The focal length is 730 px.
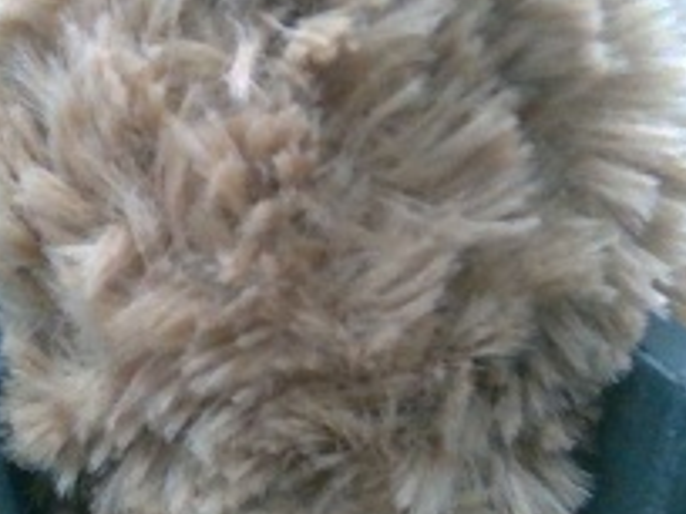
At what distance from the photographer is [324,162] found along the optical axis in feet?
0.239

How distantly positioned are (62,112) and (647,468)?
7.2 cm

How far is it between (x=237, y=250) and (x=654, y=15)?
0.160ft

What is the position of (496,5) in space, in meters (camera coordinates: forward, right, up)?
(0.076, 0.015, 0.025)

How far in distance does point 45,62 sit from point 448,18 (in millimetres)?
41

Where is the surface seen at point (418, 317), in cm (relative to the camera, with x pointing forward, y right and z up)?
(7.6, 0.7, -0.6)

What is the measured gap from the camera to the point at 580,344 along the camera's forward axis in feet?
0.268

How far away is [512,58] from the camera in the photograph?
0.255 ft

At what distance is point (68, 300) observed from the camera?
71 millimetres

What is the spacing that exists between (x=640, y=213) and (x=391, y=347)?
29 mm

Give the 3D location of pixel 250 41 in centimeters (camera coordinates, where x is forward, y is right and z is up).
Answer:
(7.1, -0.9, 2.1)

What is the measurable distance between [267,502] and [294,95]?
42mm

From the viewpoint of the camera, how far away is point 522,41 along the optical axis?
7.7cm

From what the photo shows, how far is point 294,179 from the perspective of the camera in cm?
7.1

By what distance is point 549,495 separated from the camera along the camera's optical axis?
0.087m

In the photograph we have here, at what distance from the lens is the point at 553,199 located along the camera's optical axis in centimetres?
8.0

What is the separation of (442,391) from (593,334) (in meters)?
0.017

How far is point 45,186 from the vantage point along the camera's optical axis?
0.071 m
